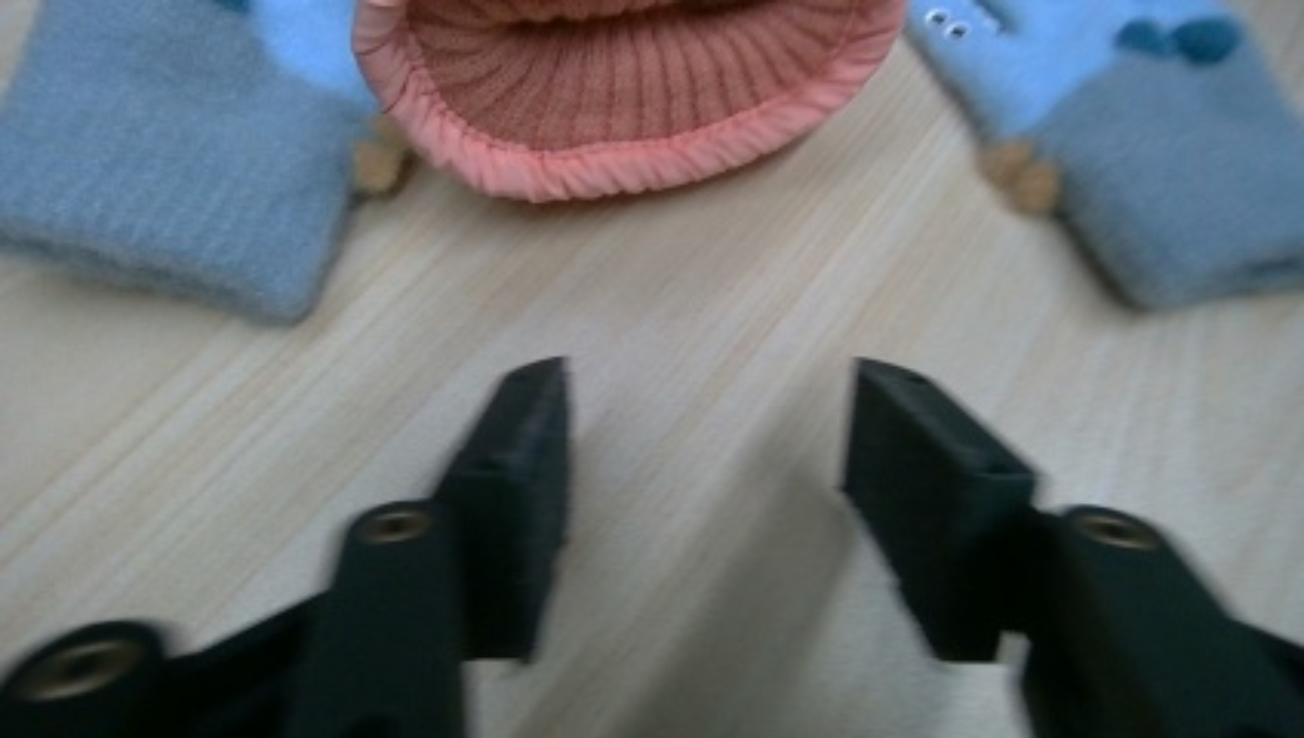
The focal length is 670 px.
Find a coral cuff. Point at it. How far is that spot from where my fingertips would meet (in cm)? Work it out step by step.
Where the fingertips would meet: pixel (712, 407), depth ~ 11.2 cm
Coral cuff: pixel (622, 106), depth ~ 12.7 cm
Ahead = object depth - fingertip depth = 12.7 - 11.2 = 1.5 cm
Right of the fingertips ~ -1.6 cm
Down from the fingertips ~ -5.7 cm
Distance = sqrt(ahead**2 + right**2 + down**2) = sqrt(1.5**2 + (-1.6)**2 + (-5.7)**2) = 6.1 cm
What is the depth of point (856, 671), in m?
0.099
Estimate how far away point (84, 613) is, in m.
0.097
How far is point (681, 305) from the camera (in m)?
0.127
